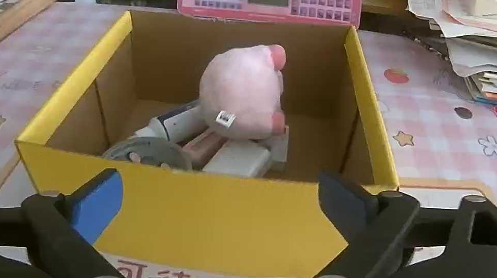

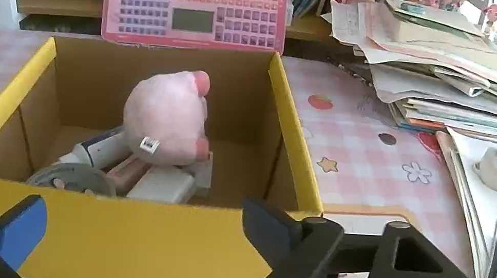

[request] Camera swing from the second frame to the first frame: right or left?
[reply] left
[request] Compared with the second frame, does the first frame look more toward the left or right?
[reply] left
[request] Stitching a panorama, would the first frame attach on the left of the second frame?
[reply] yes
